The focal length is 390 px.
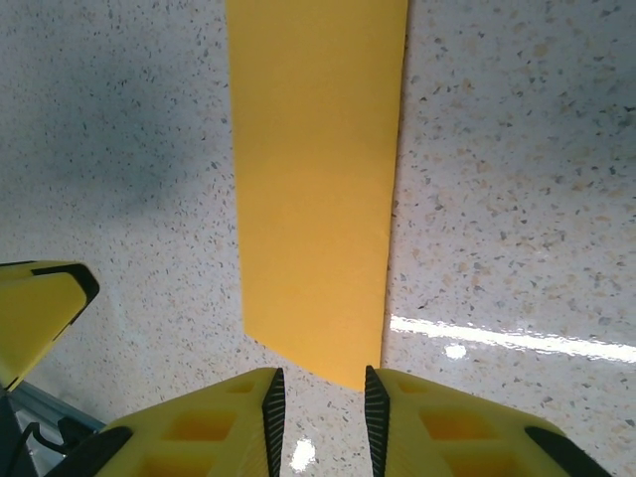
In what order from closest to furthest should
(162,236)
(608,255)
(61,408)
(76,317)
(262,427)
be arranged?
(262,427) < (608,255) < (76,317) < (162,236) < (61,408)

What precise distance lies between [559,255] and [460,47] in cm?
8.3

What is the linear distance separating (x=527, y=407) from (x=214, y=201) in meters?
0.188

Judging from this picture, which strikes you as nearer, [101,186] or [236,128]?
[236,128]

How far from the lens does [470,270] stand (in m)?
0.157

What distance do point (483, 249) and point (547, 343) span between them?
43 millimetres

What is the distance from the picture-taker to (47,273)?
16.8cm

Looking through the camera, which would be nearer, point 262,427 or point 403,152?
point 262,427

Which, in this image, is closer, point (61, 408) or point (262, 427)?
point (262, 427)

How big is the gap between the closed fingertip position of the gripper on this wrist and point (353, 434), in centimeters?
14.7

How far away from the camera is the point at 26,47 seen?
11.80 inches

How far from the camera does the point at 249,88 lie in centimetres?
19.3

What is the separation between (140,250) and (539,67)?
26.9cm

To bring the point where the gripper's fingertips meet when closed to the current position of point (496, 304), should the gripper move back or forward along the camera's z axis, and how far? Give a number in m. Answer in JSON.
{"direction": "forward", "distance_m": 0.062}

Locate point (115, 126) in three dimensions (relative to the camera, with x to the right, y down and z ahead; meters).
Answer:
(-0.139, -0.079, 0.264)

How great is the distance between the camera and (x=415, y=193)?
16.1cm

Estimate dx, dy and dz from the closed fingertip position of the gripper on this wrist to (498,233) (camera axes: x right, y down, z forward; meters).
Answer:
(0.067, -0.038, 0.055)

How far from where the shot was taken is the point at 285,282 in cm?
21.5

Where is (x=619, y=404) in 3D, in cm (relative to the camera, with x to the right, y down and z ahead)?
(10.9, 5.9, 14.0)

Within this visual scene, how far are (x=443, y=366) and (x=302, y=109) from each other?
0.134 meters

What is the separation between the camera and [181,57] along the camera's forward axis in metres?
0.213

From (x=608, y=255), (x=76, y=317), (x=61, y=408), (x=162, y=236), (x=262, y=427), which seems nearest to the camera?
(x=262, y=427)

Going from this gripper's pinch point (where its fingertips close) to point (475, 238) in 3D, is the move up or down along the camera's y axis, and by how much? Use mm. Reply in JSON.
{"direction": "up", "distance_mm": 36}

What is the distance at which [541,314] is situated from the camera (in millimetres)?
147

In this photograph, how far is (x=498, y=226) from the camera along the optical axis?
0.147m

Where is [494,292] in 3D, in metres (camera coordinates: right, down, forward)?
(0.070, 0.020, 0.154)

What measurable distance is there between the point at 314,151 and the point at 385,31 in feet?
0.190
